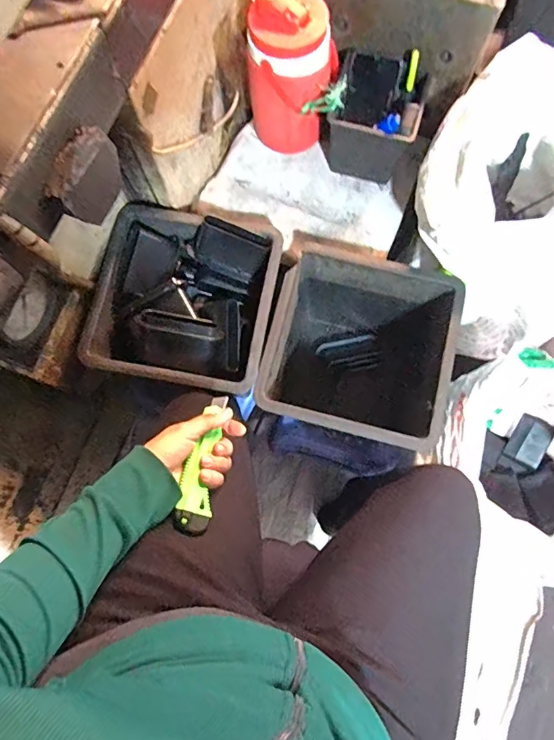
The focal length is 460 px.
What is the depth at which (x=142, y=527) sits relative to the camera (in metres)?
0.481

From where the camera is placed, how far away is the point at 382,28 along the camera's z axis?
0.666 m

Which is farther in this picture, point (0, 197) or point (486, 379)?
point (486, 379)

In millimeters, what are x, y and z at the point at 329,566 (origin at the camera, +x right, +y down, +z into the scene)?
(67, 251, 588)

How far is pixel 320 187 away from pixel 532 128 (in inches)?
16.93

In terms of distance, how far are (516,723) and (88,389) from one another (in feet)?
3.682

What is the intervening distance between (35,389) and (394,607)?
65.8cm

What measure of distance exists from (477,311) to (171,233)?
561 mm

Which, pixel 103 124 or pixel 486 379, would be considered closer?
pixel 103 124

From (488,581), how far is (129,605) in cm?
81.7

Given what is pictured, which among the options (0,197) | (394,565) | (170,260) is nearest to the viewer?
(0,197)

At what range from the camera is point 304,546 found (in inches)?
24.74

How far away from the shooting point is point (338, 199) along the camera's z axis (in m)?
0.776

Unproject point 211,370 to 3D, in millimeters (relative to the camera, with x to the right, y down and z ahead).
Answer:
(-96, 0, 682)

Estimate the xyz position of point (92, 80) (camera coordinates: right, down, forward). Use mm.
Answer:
(-181, -283, 451)

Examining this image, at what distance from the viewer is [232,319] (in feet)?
2.269

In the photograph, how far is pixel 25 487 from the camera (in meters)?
0.833

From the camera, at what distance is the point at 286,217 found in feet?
2.505

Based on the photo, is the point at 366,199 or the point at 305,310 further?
the point at 305,310

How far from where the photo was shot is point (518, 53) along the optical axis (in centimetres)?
63.5

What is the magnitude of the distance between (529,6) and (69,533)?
1.005 m

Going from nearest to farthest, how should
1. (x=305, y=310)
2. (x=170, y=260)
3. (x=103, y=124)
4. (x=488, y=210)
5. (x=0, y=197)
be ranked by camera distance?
(x=0, y=197) → (x=103, y=124) → (x=488, y=210) → (x=170, y=260) → (x=305, y=310)

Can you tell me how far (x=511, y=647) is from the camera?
3.243ft
